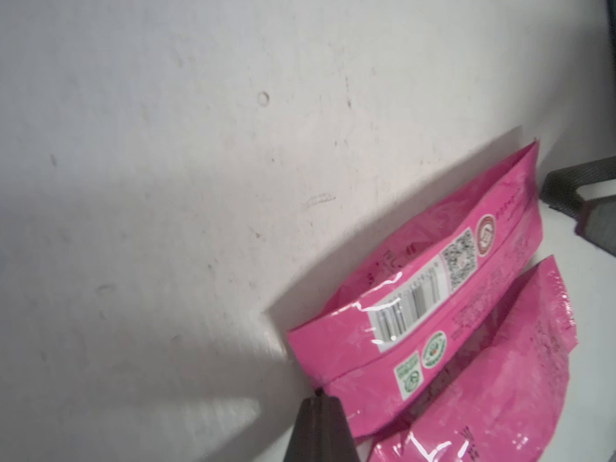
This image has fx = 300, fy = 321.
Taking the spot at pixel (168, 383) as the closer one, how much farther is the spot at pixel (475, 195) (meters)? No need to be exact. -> 0.05 m
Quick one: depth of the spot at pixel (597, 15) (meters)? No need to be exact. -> 0.20 m
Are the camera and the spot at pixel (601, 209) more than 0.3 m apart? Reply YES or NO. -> NO
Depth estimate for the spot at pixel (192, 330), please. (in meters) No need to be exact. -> 0.08 m
